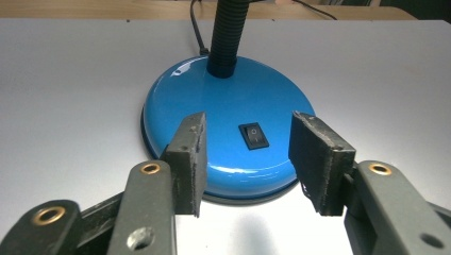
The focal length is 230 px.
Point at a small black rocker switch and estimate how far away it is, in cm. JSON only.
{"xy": [253, 136], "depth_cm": 15.9}
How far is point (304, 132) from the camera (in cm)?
8.8
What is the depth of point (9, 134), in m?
0.16
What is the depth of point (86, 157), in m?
0.16
